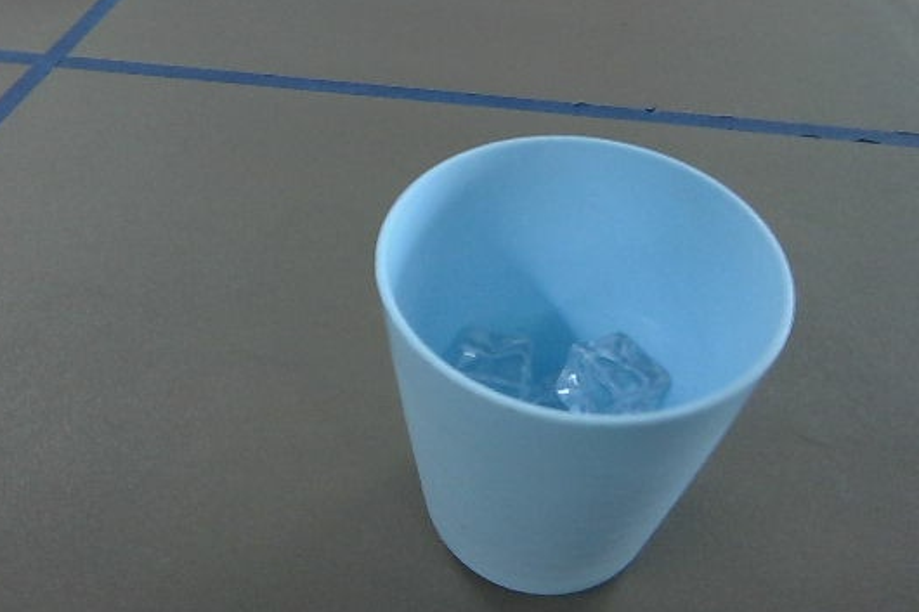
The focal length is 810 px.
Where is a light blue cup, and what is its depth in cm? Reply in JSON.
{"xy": [564, 240], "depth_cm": 19.2}
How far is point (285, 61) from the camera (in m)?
0.370
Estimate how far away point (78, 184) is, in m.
0.300
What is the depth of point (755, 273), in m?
0.157
